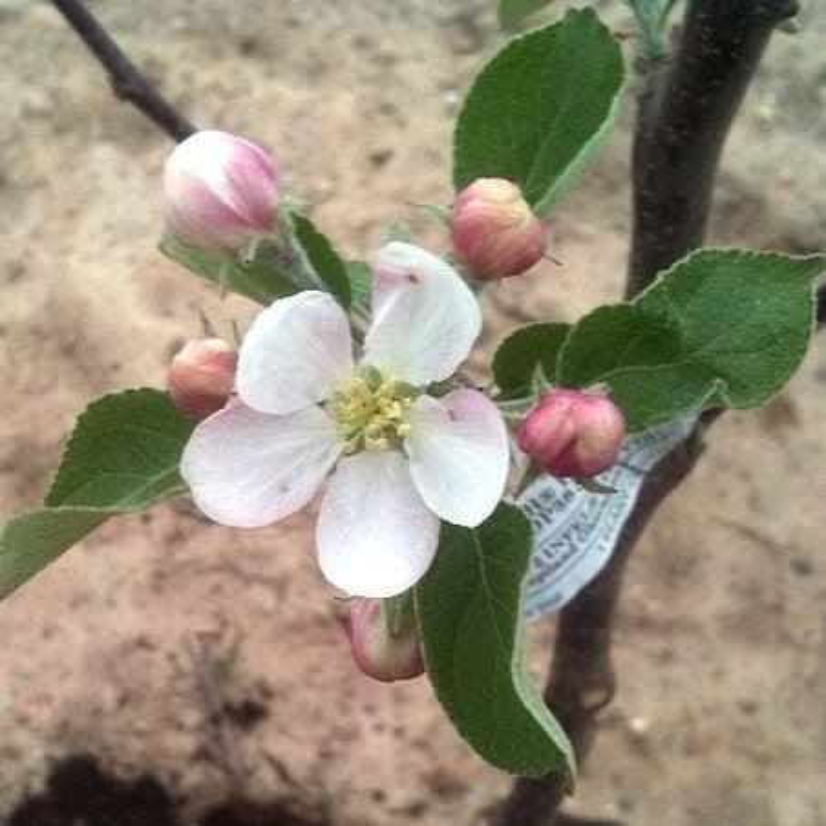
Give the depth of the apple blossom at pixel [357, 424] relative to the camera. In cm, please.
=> 29.0
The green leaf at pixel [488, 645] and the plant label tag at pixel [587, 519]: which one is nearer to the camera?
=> green leaf
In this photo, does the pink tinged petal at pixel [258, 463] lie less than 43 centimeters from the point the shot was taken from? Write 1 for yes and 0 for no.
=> 1
